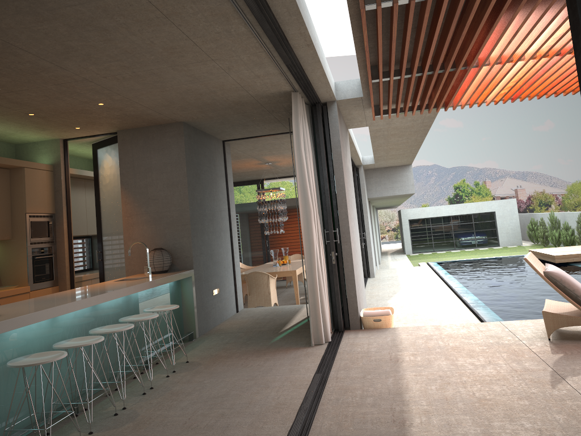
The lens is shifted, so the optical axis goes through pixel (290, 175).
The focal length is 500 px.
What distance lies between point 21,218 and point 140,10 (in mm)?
4404

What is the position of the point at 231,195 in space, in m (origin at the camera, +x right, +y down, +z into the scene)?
(-1.05, 0.35, 8.88)

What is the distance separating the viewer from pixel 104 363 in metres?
4.80

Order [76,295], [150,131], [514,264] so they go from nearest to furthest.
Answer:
1. [76,295]
2. [150,131]
3. [514,264]

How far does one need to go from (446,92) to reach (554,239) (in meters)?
22.5

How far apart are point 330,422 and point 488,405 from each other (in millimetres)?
1119

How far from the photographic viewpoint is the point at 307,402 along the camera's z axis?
12.6 ft

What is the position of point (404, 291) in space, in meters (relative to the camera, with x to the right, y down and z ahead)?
(2.55, 2.58, 11.20)

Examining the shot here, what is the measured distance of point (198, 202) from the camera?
7259mm

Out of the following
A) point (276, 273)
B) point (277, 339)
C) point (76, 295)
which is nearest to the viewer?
point (76, 295)

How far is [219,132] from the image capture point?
316 inches

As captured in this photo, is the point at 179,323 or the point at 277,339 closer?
the point at 277,339

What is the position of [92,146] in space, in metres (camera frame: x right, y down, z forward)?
(-3.14, -0.47, 7.93)

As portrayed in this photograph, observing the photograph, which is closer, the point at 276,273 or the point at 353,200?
the point at 353,200

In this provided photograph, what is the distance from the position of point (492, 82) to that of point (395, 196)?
11.2 metres

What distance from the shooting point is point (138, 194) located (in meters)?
7.05

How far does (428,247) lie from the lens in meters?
30.8

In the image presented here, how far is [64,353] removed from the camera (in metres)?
3.47

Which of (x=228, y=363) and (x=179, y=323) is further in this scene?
(x=179, y=323)

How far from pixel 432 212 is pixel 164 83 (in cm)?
2766

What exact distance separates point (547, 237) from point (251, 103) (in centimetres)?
2525

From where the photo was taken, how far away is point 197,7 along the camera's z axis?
3.55 meters

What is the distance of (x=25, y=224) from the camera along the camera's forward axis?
6.66 m
